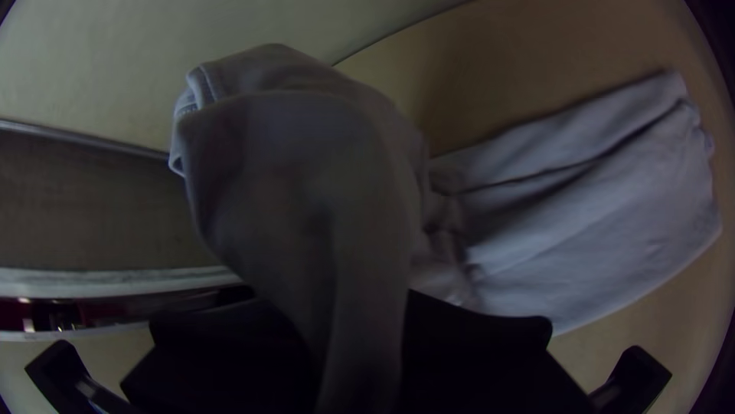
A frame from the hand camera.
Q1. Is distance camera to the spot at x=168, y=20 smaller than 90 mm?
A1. No

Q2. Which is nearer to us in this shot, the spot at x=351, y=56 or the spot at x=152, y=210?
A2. Should be the spot at x=351, y=56.

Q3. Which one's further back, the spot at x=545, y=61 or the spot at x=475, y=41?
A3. My answer is the spot at x=475, y=41.

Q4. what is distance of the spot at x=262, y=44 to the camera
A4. The depth is 270 mm.

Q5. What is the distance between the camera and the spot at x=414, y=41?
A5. Close to 270 mm.

